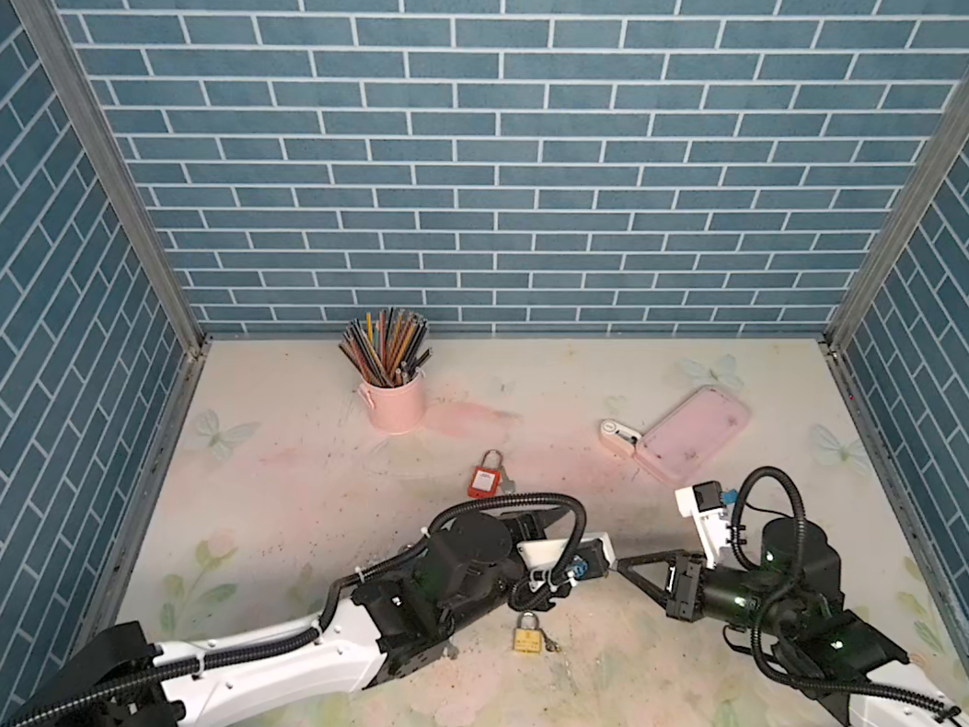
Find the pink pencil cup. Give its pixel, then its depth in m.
(394, 409), 1.043 m
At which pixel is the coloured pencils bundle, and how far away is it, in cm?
(388, 347), 105.4 cm
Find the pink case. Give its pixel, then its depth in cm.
(707, 419), 110.2 cm
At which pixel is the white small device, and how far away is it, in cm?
(608, 427), 108.0 cm
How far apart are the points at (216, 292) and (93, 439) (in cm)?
34.4
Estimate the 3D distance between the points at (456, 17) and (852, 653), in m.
0.829
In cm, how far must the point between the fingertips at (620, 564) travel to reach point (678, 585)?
7.6
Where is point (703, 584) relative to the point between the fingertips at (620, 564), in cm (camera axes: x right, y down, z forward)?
7.3, 0.3, -7.3
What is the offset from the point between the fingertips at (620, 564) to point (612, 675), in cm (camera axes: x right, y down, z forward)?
0.4, 16.0, 7.7
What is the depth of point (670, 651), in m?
0.878
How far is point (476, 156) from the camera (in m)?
0.997
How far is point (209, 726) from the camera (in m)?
0.470
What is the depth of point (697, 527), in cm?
72.6
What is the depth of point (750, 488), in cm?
70.0
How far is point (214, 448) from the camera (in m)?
1.081
